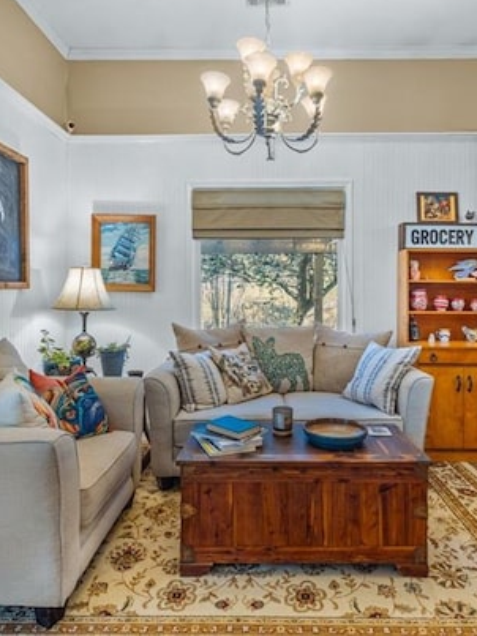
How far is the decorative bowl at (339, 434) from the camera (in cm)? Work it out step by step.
Endpoints: (304, 434), (367, 434)
Real size: about 29.8 cm
Size in the image = 367 - 304 = 63 px
Focal length: about 500 px
Depth = focal length * real size / size in the image = 500 * 29.8 / 63 = 236.5 cm
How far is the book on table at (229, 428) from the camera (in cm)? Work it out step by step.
Endpoints: (207, 421), (258, 433)
Real size: about 25.4 cm
Size in the image = sqrt((258 - 207)^2 + (433 - 421)^2) = 52 px
Depth = focal length * real size / size in the image = 500 * 25.4 / 52 = 244.2 cm
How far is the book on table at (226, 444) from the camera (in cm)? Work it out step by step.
Endpoints: (191, 437), (262, 442)
Real size: about 32.8 cm
Size in the image = sqrt((262 - 191)^2 + (442 - 437)^2) = 71 px
Depth = focal length * real size / size in the image = 500 * 32.8 / 71 = 231.0 cm
